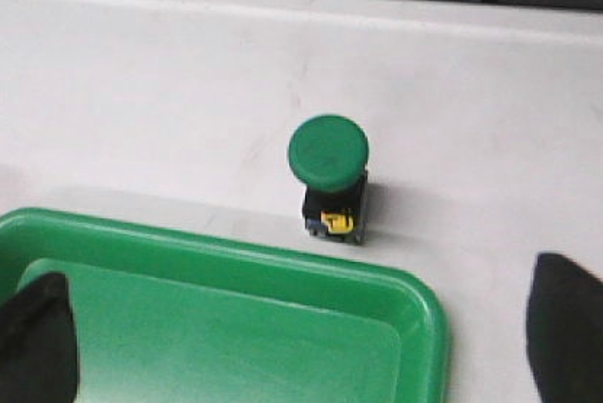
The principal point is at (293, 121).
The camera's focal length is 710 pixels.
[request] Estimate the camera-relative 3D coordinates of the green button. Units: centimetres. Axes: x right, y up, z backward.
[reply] 1.7, -1.3, -33.1
